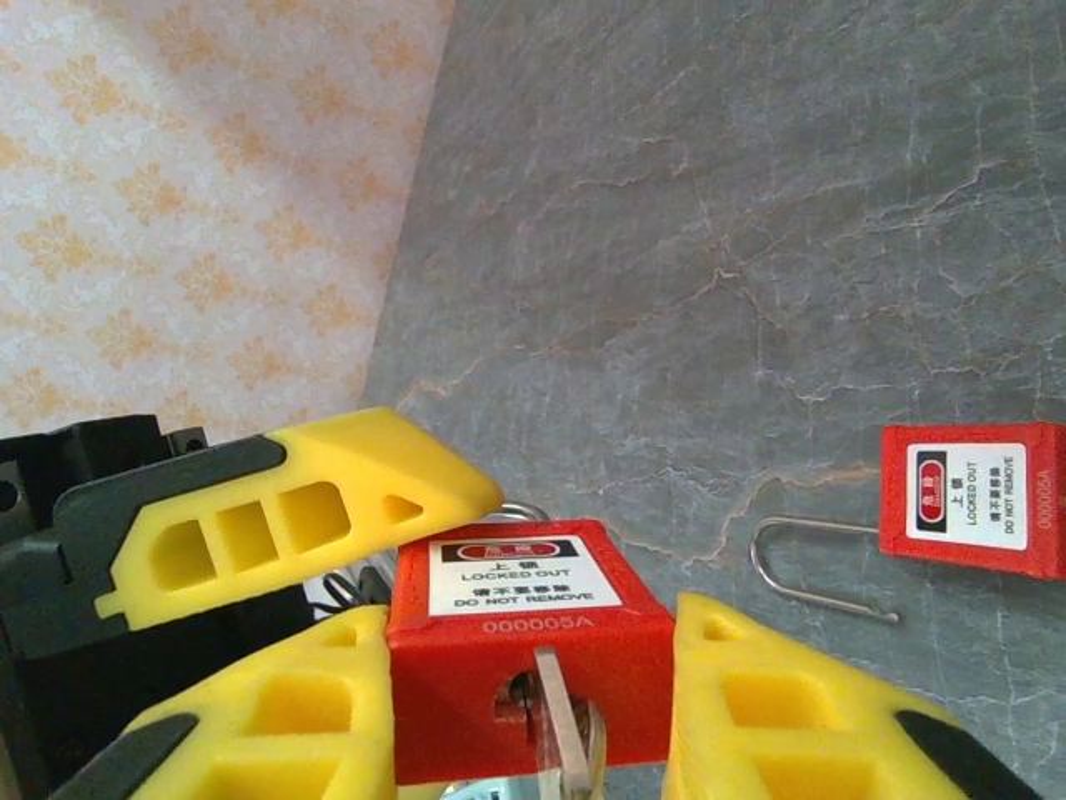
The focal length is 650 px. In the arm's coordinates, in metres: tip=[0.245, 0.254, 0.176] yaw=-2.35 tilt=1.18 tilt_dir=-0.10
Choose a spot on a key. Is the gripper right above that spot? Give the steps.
Key: pixel (558, 719)
Going straight down, the gripper lands at: (1029, 631)
Gap right in the image ≈ 0.019 m, ignoring height (the point only appears left of the landing spot because of the viewpoint)
Gap up in the image ≈ -0.008 m
Image right, in the arm's axes = (cos(yaw), sin(yaw)) = (cos(-2.35), sin(-2.35)) = (-0.703, -0.711)
Image up, in the arm's axes = (-sin(yaw), cos(yaw)) = (0.711, -0.703)
Move = gap right × image right + gap up × image up = 0.019 × (-0.703, -0.711) + (-0.008) × (0.711, -0.703) = (-0.019, -0.008) m
Goal = tip + move = (0.245, 0.254) + (-0.019, -0.008) = (0.226, 0.246) m
Length of the move = √((-0.019)² + (-0.008)²) = 0.021 m
Lined up (within 0.02 m)? 0.021 ≥ 0.02, so no
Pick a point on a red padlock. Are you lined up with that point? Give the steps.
Red padlock: pixel (525, 640)
Going straight down, the gripper lands at: (1029, 631)
Gap right in the image ≈ 0.012 m, ignoring height (the point only appears left of the landing spot because of the viewpoint)
Gap up in the image ≈ 0.001 m
Image right, in the arm's axes = (cos(yaw), sin(yaw)) = (cos(-2.35), sin(-2.35)) = (-0.703, -0.711)
Image up, in the arm's axes = (-sin(yaw), cos(yaw)) = (0.711, -0.703)
Move = gap right × image right + gap up × image up = 0.012 × (-0.703, -0.711) + 0.001 × (0.711, -0.703) = (-0.008, -0.009) m
Goal = tip + move = (0.245, 0.254) + (-0.008, -0.009) = (0.237, 0.245) m
Length of the move = √((-0.008)² + (-0.009)²) = 0.012 m
Lined up (within 0.02 m)? 0.012 < 0.02, so yes
